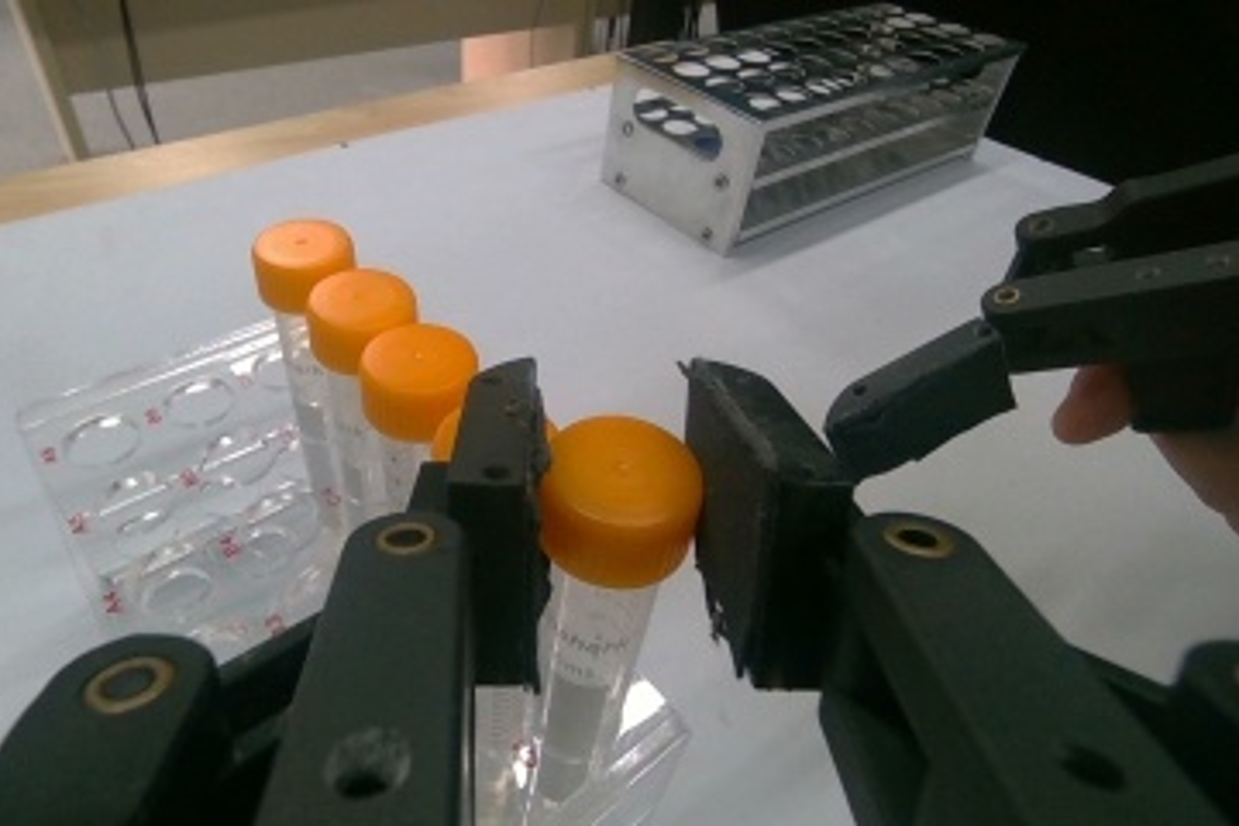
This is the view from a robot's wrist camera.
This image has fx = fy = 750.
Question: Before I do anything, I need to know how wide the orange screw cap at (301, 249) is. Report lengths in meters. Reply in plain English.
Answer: roughly 0.019 meters

